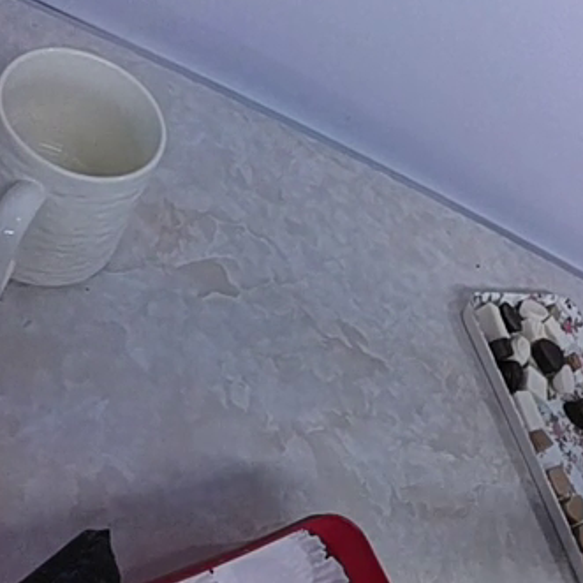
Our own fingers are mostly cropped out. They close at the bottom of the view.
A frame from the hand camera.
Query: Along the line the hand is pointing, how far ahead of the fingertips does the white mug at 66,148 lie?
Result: 0.25m.
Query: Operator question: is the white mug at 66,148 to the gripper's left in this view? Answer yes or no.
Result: Yes.
